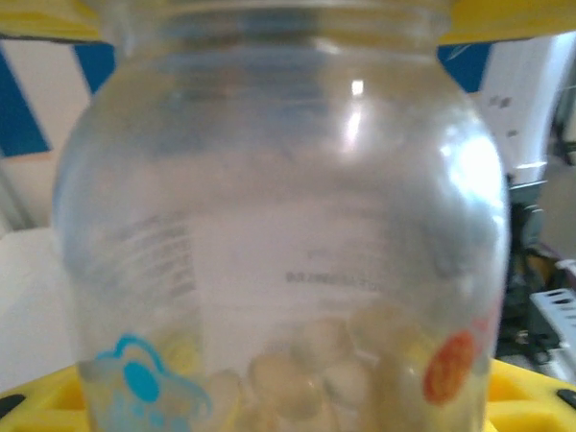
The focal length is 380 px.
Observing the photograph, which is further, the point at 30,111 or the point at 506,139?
the point at 30,111

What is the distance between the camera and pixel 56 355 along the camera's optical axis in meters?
0.435

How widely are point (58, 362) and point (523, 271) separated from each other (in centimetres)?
52.5

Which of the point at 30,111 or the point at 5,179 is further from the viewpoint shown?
the point at 5,179

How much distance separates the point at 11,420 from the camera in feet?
0.178

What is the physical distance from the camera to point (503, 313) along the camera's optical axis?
392 mm

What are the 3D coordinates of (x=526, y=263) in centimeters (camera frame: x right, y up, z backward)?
(24.7, -4.9, -39.2)

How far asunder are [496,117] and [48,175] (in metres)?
0.747

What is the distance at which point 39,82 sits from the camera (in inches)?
24.72

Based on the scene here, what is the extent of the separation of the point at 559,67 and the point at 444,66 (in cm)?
32.5

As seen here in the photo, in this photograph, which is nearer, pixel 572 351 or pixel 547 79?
pixel 547 79

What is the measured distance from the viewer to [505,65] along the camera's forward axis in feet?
1.051

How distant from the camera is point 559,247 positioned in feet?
1.597

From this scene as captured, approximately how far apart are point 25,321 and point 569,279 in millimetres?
673

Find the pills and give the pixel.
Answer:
(301, 386)

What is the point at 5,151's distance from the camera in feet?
2.260

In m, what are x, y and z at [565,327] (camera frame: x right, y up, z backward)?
(0.276, -0.111, -0.376)

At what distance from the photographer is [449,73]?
2.002 ft
